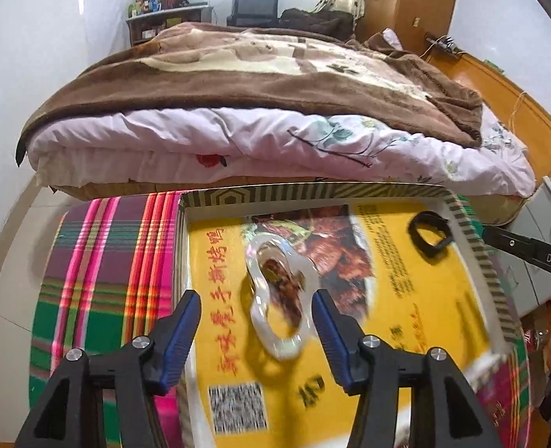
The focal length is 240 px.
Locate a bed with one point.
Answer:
(260, 133)

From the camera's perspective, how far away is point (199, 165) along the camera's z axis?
0.49 m

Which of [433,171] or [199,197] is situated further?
[433,171]

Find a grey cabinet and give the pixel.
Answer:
(536, 231)

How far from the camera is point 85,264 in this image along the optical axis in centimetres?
17.8

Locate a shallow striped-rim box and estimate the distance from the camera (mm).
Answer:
(300, 192), 230 mm

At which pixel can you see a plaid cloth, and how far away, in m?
(103, 271), 0.179 m

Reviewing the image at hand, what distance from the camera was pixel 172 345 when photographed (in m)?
0.07

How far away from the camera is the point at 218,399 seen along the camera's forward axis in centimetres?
13.3

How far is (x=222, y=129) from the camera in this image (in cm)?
45.0

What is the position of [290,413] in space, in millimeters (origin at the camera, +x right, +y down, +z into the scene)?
(13, 133, 132)

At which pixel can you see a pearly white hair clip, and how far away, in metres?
(280, 297), 0.187 metres

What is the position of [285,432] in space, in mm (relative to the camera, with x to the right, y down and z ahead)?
(10, 145, 122)

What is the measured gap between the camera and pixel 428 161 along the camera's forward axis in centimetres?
49.9

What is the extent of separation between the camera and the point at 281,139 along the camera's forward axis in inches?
17.92

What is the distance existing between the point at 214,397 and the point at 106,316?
111 mm

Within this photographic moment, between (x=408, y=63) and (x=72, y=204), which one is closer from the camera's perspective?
(x=72, y=204)

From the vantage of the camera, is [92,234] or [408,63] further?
[408,63]

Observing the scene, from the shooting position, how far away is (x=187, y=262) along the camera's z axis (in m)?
0.20

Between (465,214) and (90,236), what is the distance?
43.6 cm

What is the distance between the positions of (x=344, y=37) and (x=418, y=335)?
239.6cm

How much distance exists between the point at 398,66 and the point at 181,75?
1326 millimetres
